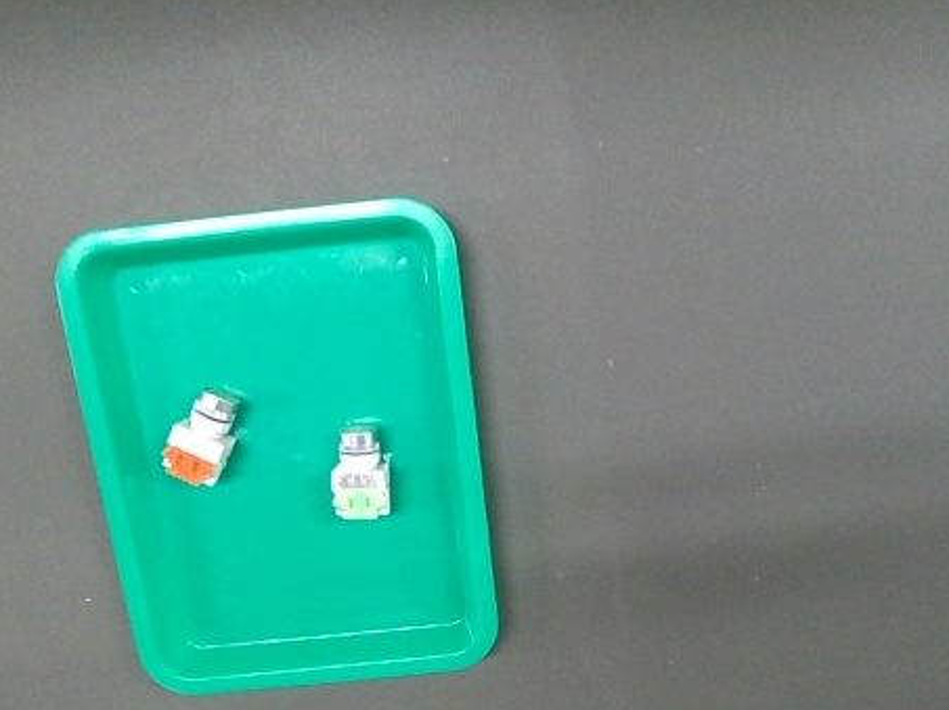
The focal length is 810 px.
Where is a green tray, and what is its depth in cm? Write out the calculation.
Pixel: (319, 315)
Edge pixels: (251, 214), (302, 684)
Apparent size = √((302 − 251)² + (684 − 214)²) = 473 px
Real size ≈ 33.3 cm
Distance from the camera = focal length × real size ÷ apparent size = 810 × 33.3 ÷ 473 = 57.0 cm
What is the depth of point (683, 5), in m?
0.52
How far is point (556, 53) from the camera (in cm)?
52.3
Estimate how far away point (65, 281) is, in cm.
52.7
